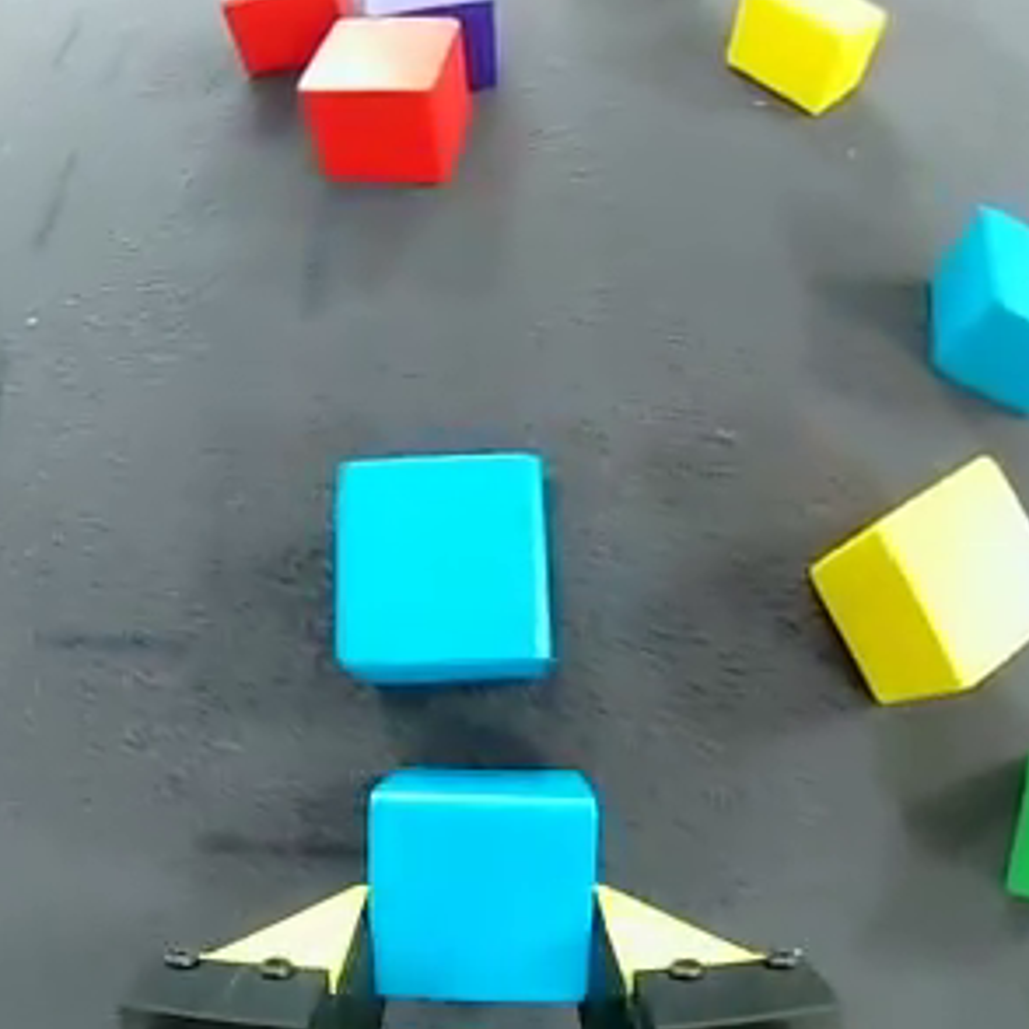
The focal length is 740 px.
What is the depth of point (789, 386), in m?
0.14
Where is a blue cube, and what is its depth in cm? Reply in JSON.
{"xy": [481, 855], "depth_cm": 9.7}
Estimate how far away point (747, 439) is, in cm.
13.5
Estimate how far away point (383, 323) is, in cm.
14.4
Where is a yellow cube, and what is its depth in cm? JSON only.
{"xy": [946, 586], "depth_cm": 9.8}
